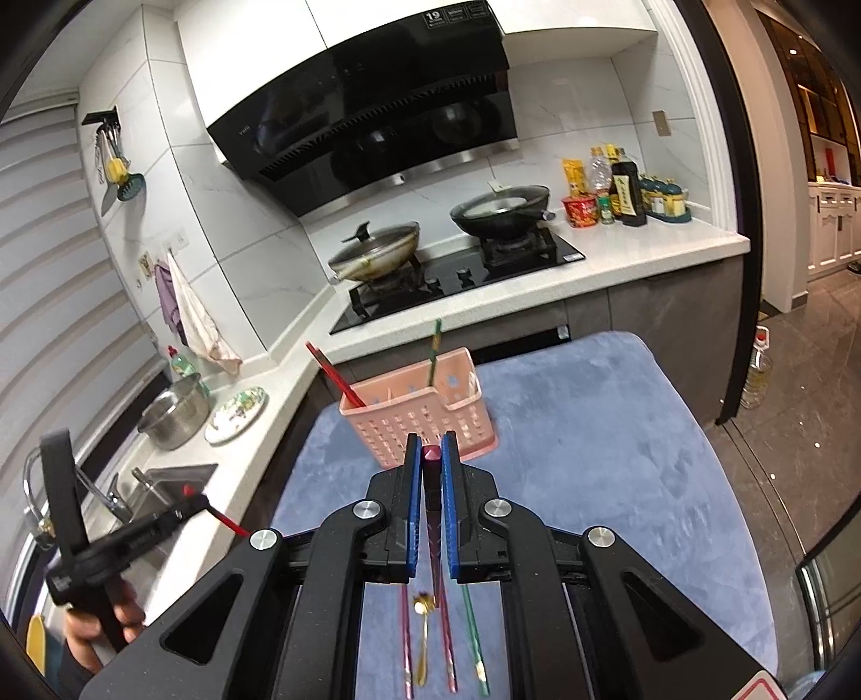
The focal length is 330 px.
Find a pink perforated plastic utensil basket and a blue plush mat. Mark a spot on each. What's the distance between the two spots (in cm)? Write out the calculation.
Pink perforated plastic utensil basket: at (424, 417), depth ~ 43.2 cm
Blue plush mat: at (592, 431), depth ~ 43.3 cm
Difference across the image ~ 24.0 cm
Depth difference = 43.3 - 43.2 = 0.1 cm
Straight-line distance = sqrt(difference across the image**2 + depth difference**2) = sqrt(24.0**2 + 0.1**2) = 24.0 cm
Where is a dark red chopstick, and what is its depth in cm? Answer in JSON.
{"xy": [431, 455], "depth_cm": 11.7}
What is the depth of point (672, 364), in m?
0.836
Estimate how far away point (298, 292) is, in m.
1.126
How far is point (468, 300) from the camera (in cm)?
81.9
